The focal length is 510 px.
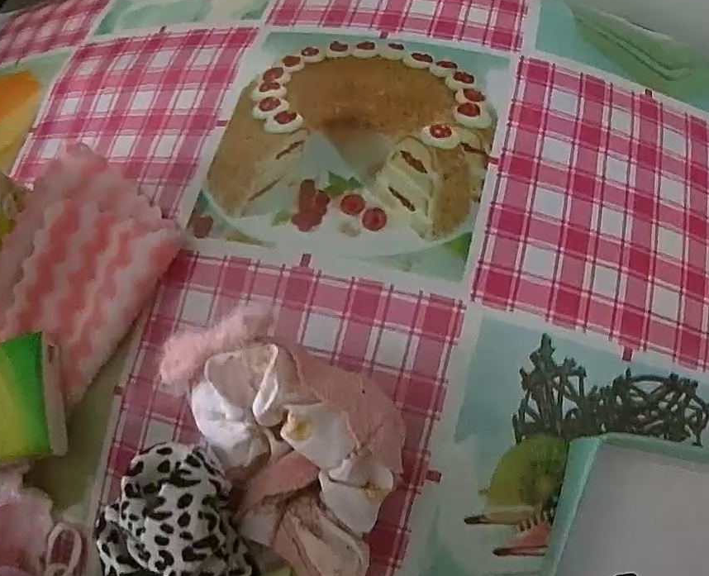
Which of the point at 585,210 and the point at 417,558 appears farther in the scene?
the point at 585,210

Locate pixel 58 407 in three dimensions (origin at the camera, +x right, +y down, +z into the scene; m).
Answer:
(-0.121, 0.040, 0.177)

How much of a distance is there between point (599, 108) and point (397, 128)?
0.292 feet

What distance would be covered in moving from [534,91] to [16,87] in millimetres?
310

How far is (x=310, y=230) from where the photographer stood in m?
0.20

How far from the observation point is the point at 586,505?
0.14 metres

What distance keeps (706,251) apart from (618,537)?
4.71 inches

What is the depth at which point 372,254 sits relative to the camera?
189mm

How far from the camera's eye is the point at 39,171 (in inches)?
9.33

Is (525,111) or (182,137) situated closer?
(525,111)

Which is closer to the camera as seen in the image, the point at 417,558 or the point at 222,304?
the point at 417,558

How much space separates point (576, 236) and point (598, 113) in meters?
0.07

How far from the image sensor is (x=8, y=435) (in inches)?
6.32

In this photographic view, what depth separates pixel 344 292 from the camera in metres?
0.19

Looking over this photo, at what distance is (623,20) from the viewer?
215mm

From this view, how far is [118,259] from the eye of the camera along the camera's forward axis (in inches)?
7.56

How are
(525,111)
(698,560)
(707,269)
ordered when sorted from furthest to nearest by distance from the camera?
1. (525,111)
2. (707,269)
3. (698,560)

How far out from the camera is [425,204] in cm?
19.3

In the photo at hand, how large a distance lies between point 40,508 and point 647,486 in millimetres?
242

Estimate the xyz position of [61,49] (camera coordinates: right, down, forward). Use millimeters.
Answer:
(-188, -171, 269)

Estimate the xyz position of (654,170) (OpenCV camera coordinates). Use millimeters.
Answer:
(123, -58, 185)

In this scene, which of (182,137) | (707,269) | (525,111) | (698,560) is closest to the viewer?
(698,560)

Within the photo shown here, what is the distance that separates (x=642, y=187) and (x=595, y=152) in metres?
0.02
